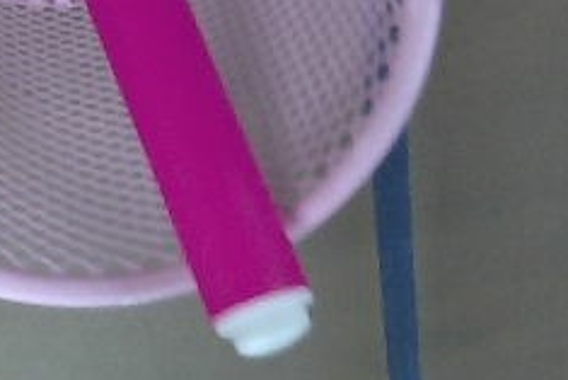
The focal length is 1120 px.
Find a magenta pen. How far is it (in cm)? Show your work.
Position in the image: (146, 47)
Edge pixels: (116, 83), (206, 46)
Size in the image = √((206 − 116)² + (83 − 46)²) = 97 px
Physical size ≈ 1.4 cm
Distance = focal length × physical size ÷ size in the image = 1120 × 1.4 ÷ 97 = 16.2 cm
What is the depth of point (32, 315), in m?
0.310
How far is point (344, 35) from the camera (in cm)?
17.2
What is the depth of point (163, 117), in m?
0.155
